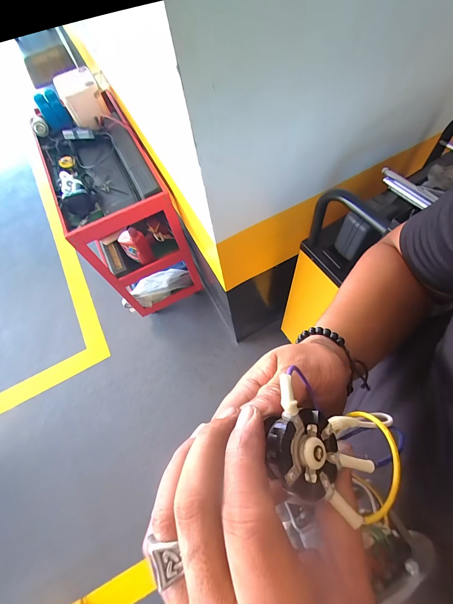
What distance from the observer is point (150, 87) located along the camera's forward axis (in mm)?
700

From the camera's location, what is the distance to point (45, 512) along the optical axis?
1.193 meters

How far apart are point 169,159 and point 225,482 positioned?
0.780 meters

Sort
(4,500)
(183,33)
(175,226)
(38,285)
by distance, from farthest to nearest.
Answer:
(38,285)
(4,500)
(175,226)
(183,33)

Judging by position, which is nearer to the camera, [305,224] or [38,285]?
[305,224]

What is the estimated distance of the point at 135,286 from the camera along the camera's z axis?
1322mm

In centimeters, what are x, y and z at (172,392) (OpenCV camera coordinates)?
(-25.7, 43.2, 132.2)

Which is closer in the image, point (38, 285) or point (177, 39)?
point (177, 39)

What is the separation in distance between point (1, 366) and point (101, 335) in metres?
0.608

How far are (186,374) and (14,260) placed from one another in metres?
1.376

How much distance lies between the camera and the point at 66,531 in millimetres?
1155

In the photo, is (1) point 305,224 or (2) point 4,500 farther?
(2) point 4,500

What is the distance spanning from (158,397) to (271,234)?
98.0 centimetres

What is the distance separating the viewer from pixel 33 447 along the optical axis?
1.300 m

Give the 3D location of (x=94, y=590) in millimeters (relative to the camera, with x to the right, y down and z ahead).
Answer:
(-501, 1091, 1052)

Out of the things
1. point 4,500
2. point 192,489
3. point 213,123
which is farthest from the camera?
point 4,500

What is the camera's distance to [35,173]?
2038 millimetres

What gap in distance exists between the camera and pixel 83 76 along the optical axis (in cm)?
103.1

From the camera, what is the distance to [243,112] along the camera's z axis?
0.339 meters

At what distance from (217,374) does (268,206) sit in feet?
2.960

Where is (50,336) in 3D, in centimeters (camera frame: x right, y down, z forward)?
(-99.3, 19.5, 156.9)

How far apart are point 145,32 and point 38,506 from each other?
1710 mm

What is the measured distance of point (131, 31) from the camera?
2.046 ft
